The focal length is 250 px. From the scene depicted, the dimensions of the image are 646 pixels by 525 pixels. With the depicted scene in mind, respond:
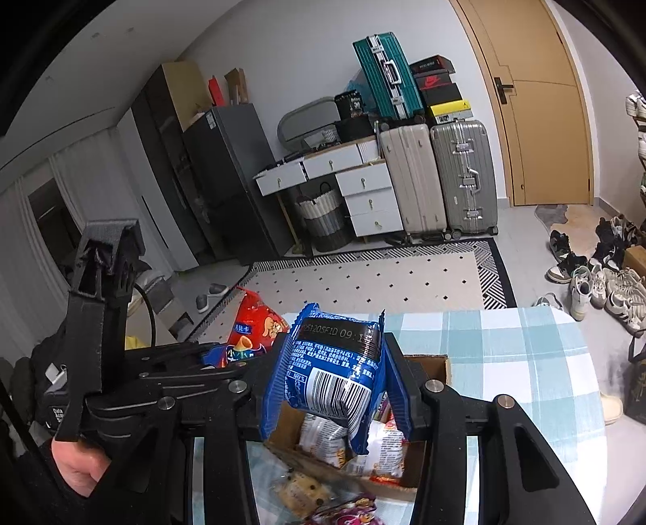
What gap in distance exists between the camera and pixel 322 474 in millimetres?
209

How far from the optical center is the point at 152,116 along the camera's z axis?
1.648 meters

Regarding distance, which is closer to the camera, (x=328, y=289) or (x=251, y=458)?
(x=251, y=458)

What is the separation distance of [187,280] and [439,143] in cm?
297.0

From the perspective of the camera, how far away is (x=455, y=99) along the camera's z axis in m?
1.092

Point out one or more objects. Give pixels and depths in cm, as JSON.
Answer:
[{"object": "red bag", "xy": [254, 319], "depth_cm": 20.4}, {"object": "blue packet", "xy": [335, 376], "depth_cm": 9.5}, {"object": "box", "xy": [438, 366], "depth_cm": 26.4}]

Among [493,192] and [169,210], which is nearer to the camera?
[493,192]

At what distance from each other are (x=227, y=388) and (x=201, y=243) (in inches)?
116.82

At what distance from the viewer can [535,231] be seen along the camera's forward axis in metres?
1.250

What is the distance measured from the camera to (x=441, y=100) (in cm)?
112.9

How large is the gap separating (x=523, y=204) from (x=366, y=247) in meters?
1.428

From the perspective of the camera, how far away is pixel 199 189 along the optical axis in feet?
6.871

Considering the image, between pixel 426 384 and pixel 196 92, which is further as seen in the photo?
pixel 196 92

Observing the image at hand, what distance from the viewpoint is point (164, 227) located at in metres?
2.584

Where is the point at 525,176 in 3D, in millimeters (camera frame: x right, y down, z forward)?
(1549, -850, 1439)

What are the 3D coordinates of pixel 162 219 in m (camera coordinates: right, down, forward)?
(-2.175, -0.770, 2.517)

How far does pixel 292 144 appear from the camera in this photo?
1.910m

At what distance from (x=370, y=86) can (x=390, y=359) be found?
1.622 meters
